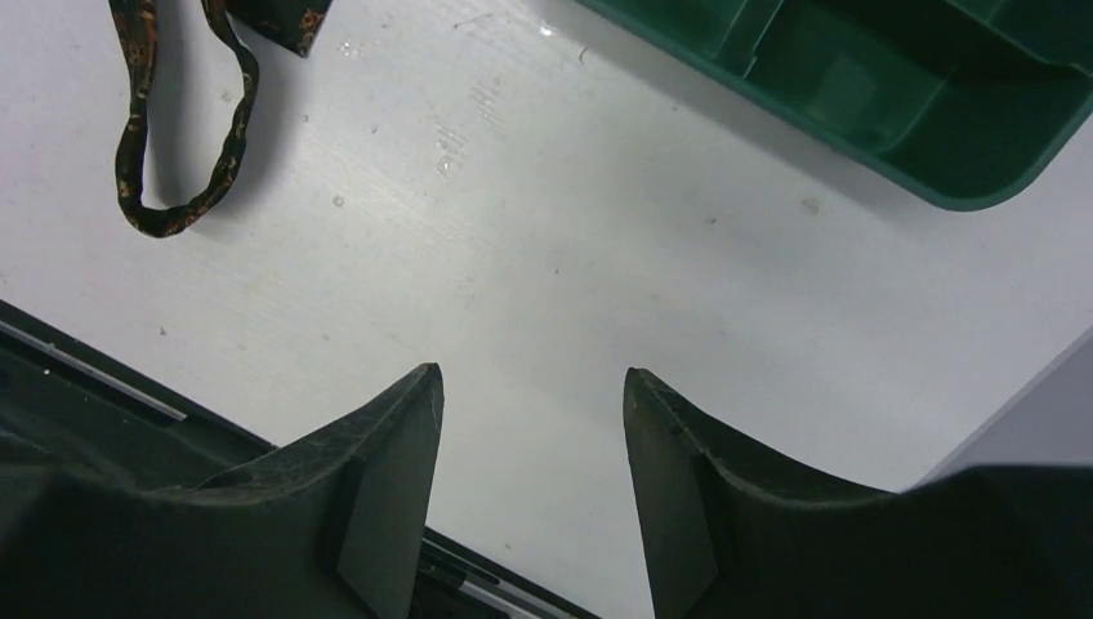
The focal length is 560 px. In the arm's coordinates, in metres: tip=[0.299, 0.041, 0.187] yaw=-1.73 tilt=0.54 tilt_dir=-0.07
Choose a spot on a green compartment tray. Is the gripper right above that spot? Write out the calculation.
Green compartment tray: pixel (938, 87)
Where the gripper would land: (552, 236)
Gap right in the picture ≈ 0.193 m
Gap up in the picture ≈ 0.081 m
Picture right, in the arm's axes = (cos(yaw), sin(yaw)) = (cos(-1.73), sin(-1.73)) = (-0.159, -0.987)
Picture up, in the arm's axes = (-sin(yaw), cos(yaw)) = (0.987, -0.159)
Move = gap right · picture right + gap up · picture up = 0.193 · (-0.159, -0.987) + 0.081 · (0.987, -0.159) = (0.049, -0.203) m
Goal = tip + move = (0.299, 0.041) + (0.049, -0.203) = (0.348, -0.162) m
Distance to move = √(0.049² + (-0.203)²) = 0.209 m
Lined up (within 0.02 m)? 0.209 ≥ 0.02, so no
